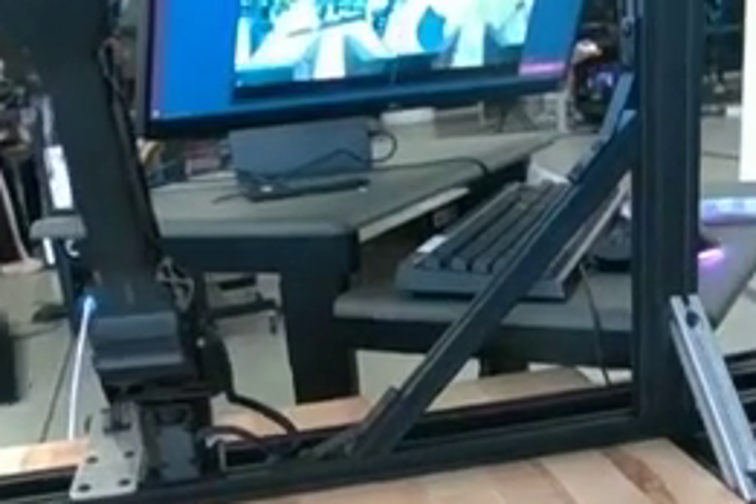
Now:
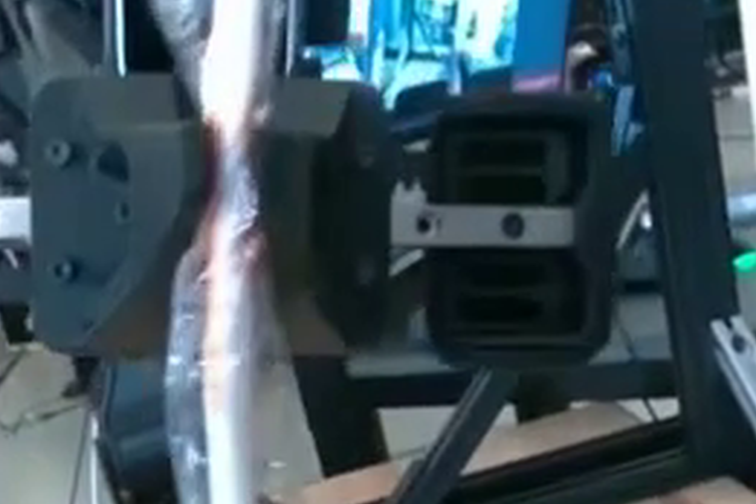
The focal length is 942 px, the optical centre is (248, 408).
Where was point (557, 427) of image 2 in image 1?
[516, 382]
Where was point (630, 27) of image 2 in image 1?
[638, 20]
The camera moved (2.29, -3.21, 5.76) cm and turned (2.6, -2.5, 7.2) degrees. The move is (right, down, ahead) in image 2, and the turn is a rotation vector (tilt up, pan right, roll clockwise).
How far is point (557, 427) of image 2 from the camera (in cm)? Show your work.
In image 1: (516, 382)
Lens distortion: small
With the camera's turn undone = (516, 382) rotated by (-2.6, 2.5, -7.2) degrees = (558, 388)
Parallax in y = 388 - 427 = -39 px
Pixels from centre = 388 - 408 = -20 px
Depth = (focal length × move down - pixels from centre × move ahead) / parallax = (942 × (-3.21) - (-20) × 5.76) / (-39) = (-3023.82 - (-115.2)) / (-39) = -2908.62 / (-39) = 74.6 cm
